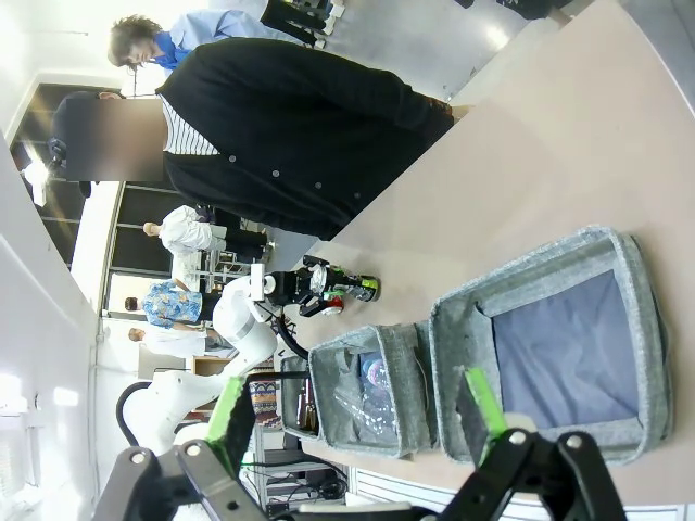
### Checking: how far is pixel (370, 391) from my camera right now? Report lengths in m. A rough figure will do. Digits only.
0.77

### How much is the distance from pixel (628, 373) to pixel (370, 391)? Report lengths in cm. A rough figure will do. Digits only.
53

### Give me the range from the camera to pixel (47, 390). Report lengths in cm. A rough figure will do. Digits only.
287

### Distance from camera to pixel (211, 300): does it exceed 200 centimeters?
Yes.

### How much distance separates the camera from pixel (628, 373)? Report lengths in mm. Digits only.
326

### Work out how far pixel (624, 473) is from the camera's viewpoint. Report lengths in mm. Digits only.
306

